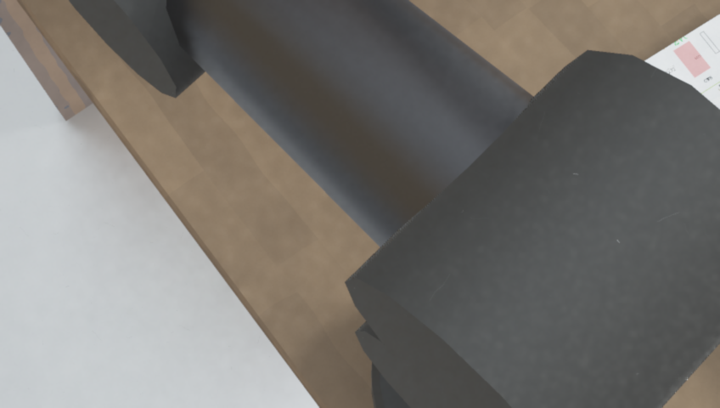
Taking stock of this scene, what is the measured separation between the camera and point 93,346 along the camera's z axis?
49.37 inches

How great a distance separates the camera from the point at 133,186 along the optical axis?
1311 mm

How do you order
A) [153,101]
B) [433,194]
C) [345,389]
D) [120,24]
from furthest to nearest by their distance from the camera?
[153,101] → [345,389] → [120,24] → [433,194]

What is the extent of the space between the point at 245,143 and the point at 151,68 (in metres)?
0.13

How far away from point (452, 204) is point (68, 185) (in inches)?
40.67

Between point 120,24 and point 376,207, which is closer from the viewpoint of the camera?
point 376,207

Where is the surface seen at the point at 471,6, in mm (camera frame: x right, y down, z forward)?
(67, -118, 662)

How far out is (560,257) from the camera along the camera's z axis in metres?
0.32

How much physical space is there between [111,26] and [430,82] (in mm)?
195

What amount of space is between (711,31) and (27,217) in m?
0.90

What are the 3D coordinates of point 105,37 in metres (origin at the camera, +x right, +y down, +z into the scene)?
(-0.126, -0.082, 0.549)

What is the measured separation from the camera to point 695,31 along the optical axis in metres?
0.63

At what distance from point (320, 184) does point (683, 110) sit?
0.14 metres

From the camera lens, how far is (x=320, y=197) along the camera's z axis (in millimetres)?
626

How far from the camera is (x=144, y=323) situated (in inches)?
49.68

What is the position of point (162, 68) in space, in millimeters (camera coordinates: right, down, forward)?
(-88, -60, 493)

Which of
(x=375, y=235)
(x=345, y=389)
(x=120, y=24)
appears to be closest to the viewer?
(x=375, y=235)

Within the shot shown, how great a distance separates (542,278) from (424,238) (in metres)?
0.04

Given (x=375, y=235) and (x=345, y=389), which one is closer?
(x=375, y=235)

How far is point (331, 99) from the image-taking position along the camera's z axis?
1.311 ft

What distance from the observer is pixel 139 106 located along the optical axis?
64.2cm

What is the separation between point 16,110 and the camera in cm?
133.9
